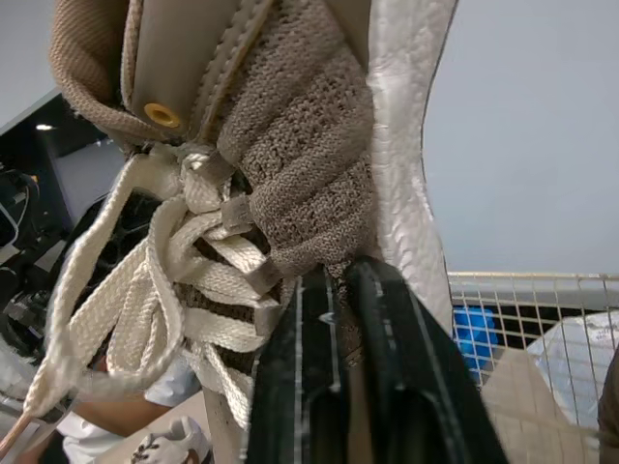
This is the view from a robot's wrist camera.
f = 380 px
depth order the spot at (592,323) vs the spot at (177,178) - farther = The spot at (592,323)
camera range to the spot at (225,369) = 10.8 cm
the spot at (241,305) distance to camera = 11.1 cm
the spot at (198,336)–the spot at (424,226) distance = 7.2 cm
